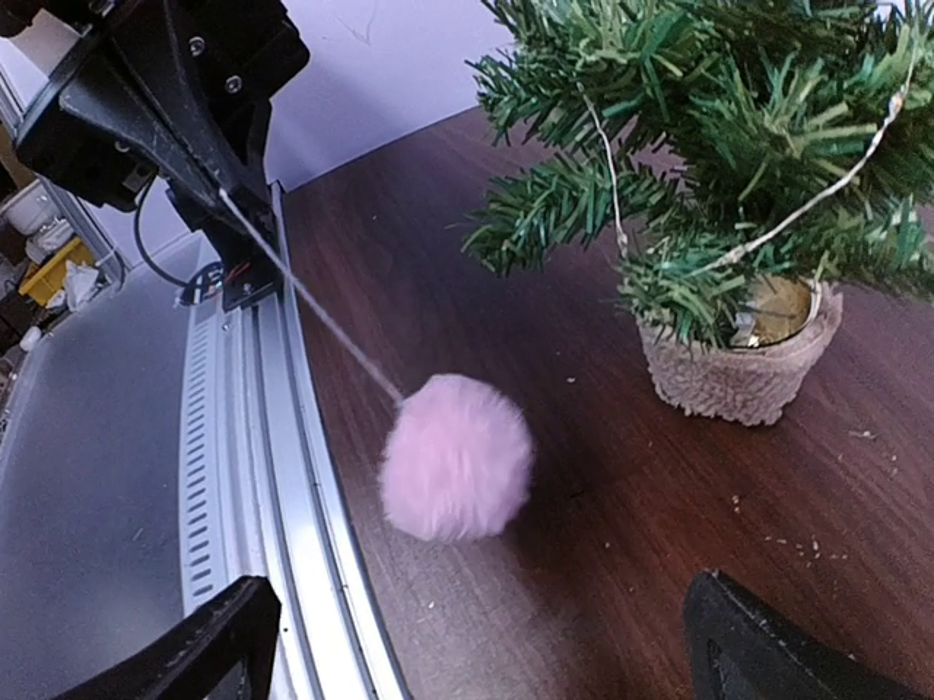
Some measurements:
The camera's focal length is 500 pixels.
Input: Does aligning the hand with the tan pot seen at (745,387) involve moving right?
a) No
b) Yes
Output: b
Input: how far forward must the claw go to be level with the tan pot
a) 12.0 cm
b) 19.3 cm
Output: a
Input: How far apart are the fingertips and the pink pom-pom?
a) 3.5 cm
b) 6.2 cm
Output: b
